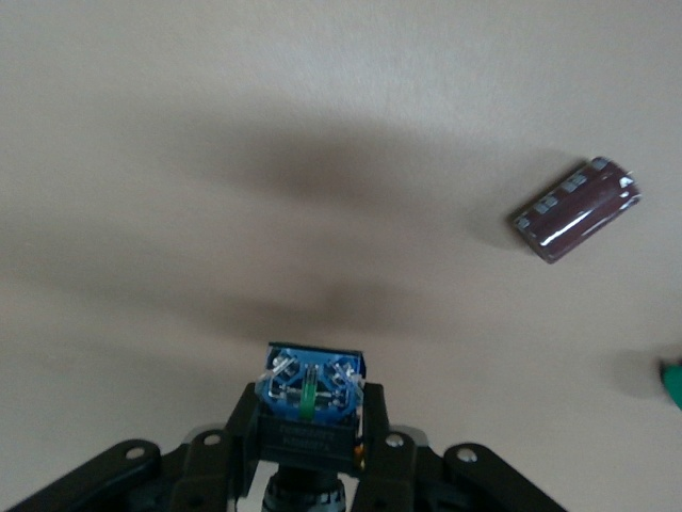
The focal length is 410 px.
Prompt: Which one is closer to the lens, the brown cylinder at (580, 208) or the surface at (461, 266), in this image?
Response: The brown cylinder at (580, 208).

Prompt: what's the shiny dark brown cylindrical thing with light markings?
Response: It looks like an electrolytic capacitor.

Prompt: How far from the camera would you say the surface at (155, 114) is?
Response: Approximately 212 mm.

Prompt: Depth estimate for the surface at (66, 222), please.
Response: Approximately 232 mm.

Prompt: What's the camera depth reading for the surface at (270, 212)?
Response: Approximately 227 mm.

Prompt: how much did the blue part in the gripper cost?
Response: Can't tell its price from a photo.

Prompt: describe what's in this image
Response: A black robot gripper is holding a blue part with a green strip over a plain light surface, with a dark brown cylinder lying to the right and a green object partly cut off at the right edge.

